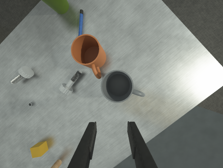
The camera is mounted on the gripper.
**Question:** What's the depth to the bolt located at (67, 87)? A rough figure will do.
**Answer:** 31 centimeters, roughly.

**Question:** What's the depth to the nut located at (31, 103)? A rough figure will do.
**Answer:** 35 centimeters, roughly.

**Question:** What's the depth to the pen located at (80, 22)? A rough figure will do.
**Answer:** 32 centimeters, roughly.

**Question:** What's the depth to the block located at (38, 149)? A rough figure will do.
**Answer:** 32 centimeters, roughly.

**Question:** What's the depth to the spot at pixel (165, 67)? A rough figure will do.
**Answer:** 30 centimeters, roughly.

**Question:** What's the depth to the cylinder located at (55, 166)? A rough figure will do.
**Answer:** 32 centimeters, roughly.

